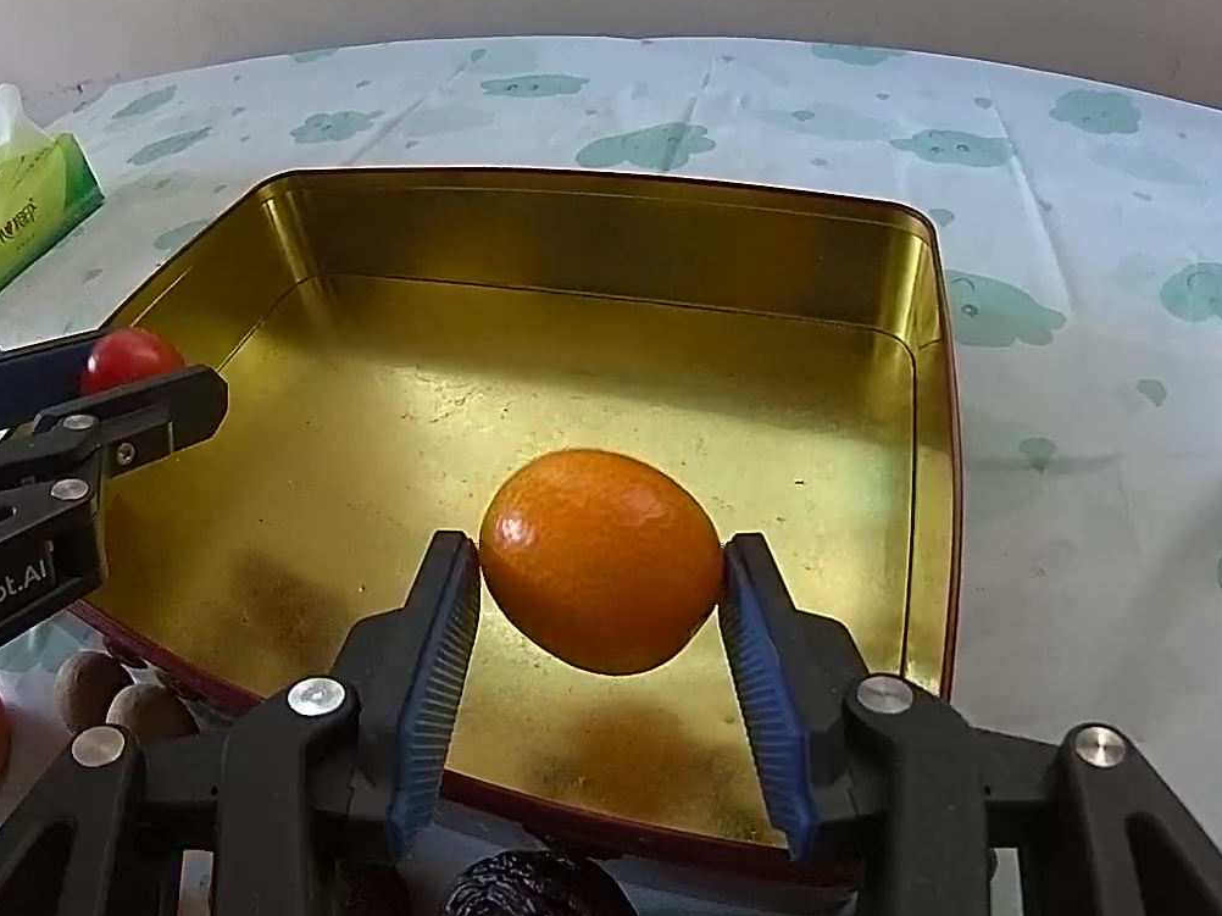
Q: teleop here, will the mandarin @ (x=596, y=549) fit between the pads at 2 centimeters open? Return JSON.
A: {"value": false}
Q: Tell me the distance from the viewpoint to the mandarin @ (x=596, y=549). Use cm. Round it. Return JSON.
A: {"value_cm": 10}
